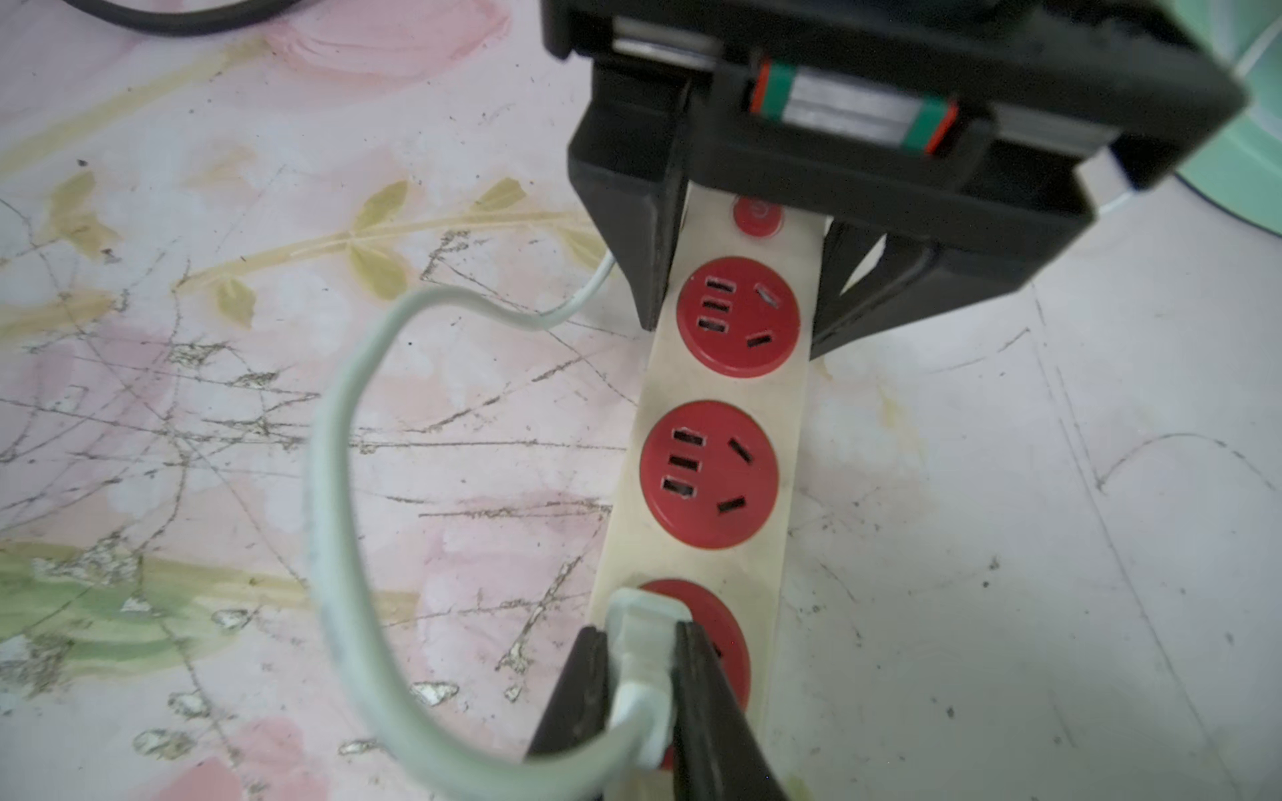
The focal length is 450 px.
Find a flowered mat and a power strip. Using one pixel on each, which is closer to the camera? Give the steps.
Flowered mat: at (207, 429), depth: about 15.4 cm
Power strip: at (722, 389), depth: about 13.2 cm
Compare the depths: 13.2 < 15.4
Closer to the camera: power strip
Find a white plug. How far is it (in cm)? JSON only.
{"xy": [642, 620], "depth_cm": 9.3}
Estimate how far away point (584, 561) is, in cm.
14.5
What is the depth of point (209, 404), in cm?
15.7
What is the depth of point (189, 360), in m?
0.161
